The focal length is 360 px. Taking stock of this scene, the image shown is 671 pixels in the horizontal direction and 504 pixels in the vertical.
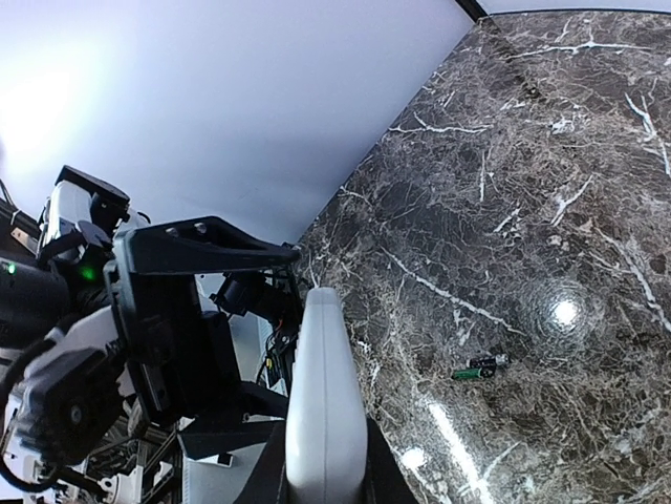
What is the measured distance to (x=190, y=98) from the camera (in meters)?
0.644

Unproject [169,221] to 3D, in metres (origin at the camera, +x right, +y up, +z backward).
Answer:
(-0.351, 0.072, -0.754)

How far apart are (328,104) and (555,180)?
50.8 centimetres

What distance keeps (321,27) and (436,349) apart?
0.634 m

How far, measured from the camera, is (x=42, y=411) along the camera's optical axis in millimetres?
92

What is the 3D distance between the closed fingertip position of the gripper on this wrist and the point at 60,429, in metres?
0.101

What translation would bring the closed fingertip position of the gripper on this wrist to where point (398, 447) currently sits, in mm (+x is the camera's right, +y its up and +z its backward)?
(76, -151, -239)

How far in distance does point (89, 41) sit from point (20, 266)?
0.638m

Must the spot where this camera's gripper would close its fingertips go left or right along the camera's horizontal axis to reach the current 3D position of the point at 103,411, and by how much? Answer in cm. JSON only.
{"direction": "left", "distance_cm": 9.8}

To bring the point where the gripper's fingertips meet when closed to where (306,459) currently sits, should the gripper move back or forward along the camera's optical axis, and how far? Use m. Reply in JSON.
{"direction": "back", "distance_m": 0.028}

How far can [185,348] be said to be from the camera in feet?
0.633

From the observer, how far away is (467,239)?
40.4 cm

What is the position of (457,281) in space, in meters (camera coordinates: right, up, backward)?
(0.149, -0.032, -0.386)

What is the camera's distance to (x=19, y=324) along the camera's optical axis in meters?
0.151

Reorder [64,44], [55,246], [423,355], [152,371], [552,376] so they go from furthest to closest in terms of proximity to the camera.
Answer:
[64,44] → [423,355] → [552,376] → [55,246] → [152,371]

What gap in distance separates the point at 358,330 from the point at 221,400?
30.5cm

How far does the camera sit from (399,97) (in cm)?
73.2

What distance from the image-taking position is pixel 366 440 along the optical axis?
0.234ft

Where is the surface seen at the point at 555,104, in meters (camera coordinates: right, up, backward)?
(0.296, 0.191, -0.371)

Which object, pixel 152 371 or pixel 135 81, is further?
pixel 135 81

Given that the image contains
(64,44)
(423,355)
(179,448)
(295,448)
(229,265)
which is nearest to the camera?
(295,448)

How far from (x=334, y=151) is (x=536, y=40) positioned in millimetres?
471

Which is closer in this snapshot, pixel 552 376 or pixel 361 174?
pixel 552 376

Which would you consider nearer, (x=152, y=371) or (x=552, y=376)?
(x=152, y=371)

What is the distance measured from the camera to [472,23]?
2.169ft

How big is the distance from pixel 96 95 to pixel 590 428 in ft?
2.956

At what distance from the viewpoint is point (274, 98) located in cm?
68.3
